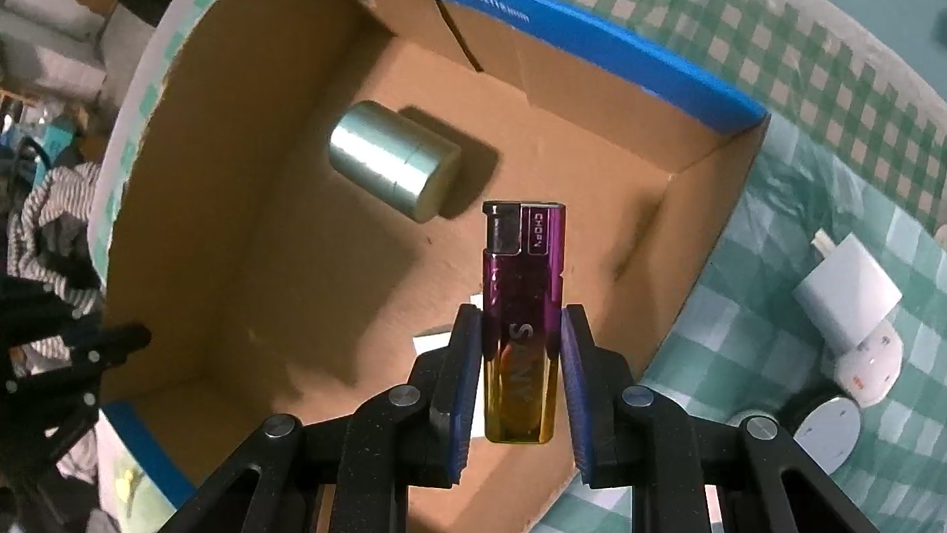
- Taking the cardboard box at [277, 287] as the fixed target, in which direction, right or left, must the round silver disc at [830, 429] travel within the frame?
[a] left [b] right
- a
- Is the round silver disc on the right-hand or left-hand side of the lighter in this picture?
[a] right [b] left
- a
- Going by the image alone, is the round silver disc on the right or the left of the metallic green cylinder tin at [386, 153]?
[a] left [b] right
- b
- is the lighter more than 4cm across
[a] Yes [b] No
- b
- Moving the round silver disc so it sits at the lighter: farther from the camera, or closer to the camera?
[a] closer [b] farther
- a
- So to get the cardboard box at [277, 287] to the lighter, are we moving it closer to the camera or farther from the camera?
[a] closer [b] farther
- a
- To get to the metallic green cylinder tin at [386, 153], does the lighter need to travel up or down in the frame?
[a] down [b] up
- b
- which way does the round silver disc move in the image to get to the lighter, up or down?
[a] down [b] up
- b
